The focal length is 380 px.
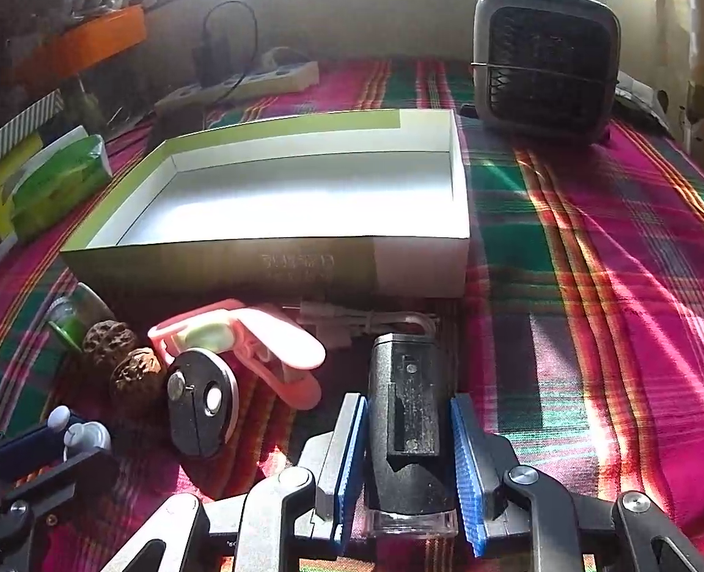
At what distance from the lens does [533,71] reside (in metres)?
0.23

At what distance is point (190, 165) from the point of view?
0.30 metres

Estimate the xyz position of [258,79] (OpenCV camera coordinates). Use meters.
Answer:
(-0.132, -0.274, 0.439)

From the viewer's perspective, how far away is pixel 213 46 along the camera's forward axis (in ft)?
1.42

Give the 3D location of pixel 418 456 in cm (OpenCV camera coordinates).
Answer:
(1.8, 4.8, 9.6)

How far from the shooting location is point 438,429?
10.1 centimetres

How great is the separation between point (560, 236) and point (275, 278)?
0.15 meters

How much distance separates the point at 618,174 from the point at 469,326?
20.6 centimetres

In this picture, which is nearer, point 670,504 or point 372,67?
point 670,504

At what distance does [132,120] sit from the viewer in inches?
21.38

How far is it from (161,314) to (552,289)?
202mm

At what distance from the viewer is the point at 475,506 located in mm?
68

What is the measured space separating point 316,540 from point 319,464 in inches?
0.89

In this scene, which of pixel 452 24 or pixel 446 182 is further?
pixel 452 24

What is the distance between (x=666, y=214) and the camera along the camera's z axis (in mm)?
194

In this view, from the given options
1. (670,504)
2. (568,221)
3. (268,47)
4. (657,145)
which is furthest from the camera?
(268,47)

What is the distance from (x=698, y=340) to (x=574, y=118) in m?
0.20

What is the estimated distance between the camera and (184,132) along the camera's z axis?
37.2 centimetres

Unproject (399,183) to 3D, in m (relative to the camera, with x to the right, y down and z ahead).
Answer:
(0.030, -0.067, 0.237)

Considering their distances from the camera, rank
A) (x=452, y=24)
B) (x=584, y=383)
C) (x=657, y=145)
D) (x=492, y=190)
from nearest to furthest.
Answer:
(x=584, y=383), (x=492, y=190), (x=657, y=145), (x=452, y=24)

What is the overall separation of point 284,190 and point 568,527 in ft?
0.80

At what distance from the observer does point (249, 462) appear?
126 millimetres

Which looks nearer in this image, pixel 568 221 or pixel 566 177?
pixel 568 221
